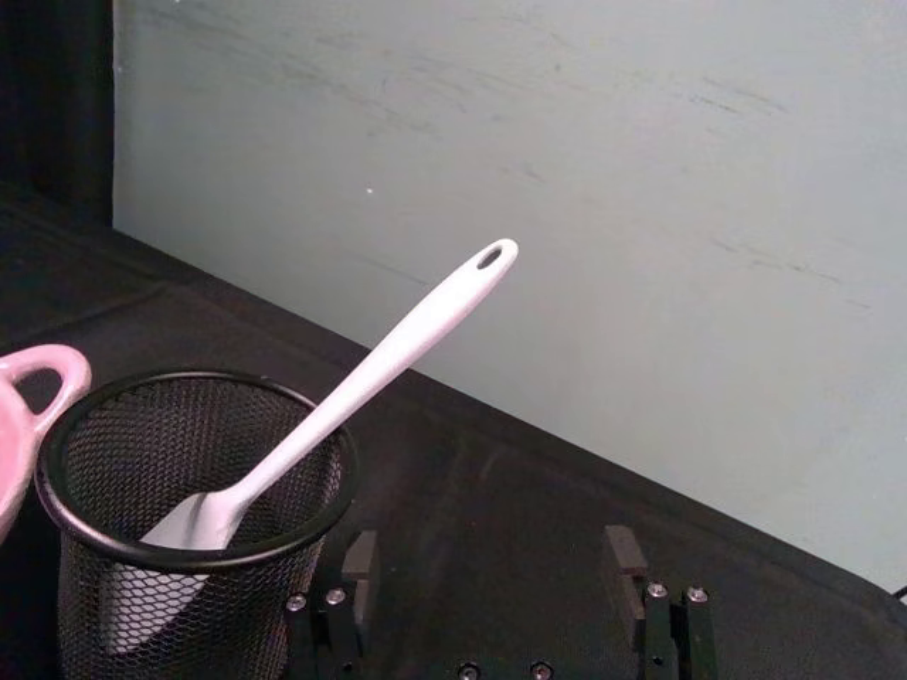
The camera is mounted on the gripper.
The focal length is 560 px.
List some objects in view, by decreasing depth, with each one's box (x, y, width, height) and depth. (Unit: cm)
1. white spatula: [101, 239, 418, 414], 19.2 cm
2. black mesh cup: [35, 371, 322, 309], 18.4 cm

